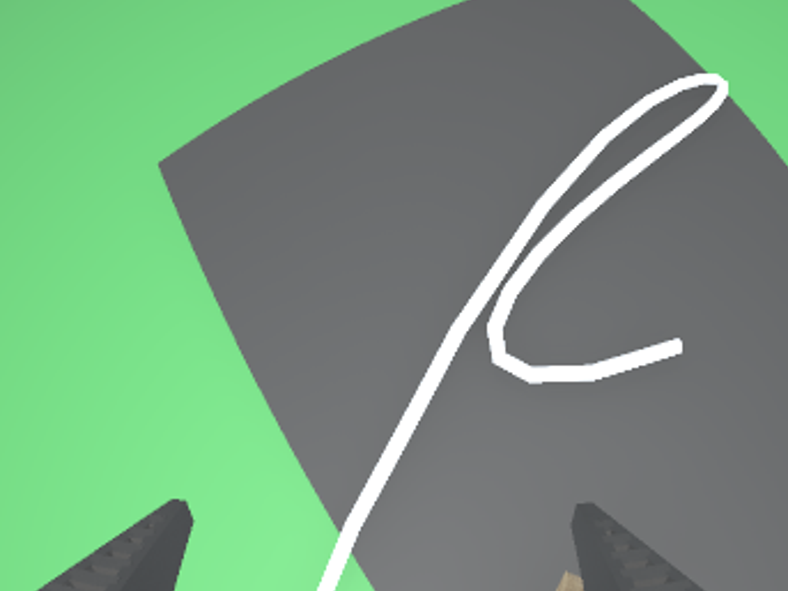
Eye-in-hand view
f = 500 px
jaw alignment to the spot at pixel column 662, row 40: 11.0 cm to the right, 12.3 cm up.
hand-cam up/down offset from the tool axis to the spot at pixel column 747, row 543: 2.8 cm down.
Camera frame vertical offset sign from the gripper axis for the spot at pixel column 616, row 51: Up.
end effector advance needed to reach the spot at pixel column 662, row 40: 12.6 cm.
